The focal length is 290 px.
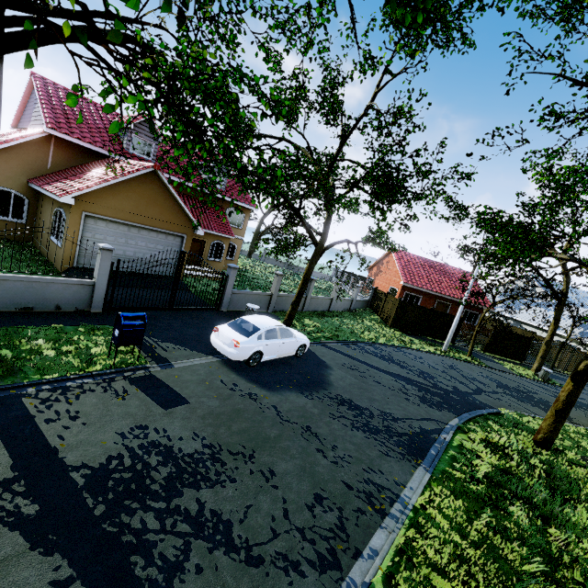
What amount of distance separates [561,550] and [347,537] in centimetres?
496

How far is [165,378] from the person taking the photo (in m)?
8.18

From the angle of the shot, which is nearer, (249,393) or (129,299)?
(249,393)

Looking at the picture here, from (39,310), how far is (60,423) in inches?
227

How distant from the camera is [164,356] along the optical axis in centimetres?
931

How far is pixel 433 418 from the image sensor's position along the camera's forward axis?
1070 centimetres

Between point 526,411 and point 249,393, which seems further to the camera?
point 526,411

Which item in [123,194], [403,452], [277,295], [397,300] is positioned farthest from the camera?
[397,300]

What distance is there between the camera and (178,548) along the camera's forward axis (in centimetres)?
421

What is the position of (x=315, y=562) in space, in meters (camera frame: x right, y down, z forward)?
(0.34, 4.18, 4.57)

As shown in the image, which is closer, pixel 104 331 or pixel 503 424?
pixel 104 331

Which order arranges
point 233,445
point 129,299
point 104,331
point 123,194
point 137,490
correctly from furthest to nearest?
1. point 123,194
2. point 129,299
3. point 104,331
4. point 233,445
5. point 137,490

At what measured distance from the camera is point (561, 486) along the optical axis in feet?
27.2

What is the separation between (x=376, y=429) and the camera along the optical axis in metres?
8.82

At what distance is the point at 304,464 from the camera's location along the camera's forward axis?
6543 millimetres

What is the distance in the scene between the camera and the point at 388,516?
5855 mm

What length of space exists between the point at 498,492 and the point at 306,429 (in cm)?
504

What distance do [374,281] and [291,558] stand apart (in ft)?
113

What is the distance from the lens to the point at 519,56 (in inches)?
359

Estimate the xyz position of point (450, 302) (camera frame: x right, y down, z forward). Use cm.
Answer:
(1639, 91, 3077)

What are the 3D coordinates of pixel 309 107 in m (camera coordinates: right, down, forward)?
(0.78, -9.53, 15.06)

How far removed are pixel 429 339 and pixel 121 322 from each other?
23.5 m

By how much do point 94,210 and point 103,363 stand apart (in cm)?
887
